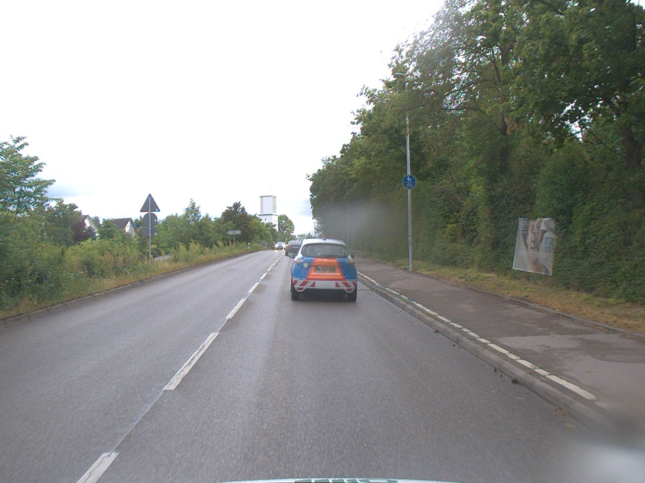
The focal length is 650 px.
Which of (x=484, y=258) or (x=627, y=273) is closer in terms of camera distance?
(x=627, y=273)

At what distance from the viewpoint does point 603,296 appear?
1451 centimetres

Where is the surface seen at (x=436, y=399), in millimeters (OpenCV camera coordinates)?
(1114, 1482, 6407)

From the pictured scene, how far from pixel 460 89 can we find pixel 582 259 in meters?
8.39

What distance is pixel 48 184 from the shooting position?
1472 cm

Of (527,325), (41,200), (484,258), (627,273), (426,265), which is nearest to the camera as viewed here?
(527,325)

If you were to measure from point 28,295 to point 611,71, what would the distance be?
40.7ft

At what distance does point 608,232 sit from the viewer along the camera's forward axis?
14.2m

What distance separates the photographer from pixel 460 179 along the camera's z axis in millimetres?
32872

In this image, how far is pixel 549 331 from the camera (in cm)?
1027

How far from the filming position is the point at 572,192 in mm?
16539

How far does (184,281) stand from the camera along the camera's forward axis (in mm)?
23377

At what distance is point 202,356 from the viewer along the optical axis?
8.67 m

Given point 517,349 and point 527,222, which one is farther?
point 527,222

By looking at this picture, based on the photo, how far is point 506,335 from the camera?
10.1 metres

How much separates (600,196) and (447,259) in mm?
14272

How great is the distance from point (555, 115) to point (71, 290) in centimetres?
1161

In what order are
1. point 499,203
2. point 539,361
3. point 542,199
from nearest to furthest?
1. point 539,361
2. point 542,199
3. point 499,203

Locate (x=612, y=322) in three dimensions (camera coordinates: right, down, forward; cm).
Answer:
(472, 125, 1069)

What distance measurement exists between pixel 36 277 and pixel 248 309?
5.39 meters

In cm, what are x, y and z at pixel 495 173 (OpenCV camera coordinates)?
(587, -221, 2218)

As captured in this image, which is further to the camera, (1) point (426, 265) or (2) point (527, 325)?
(1) point (426, 265)

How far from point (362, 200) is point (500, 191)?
1502 inches
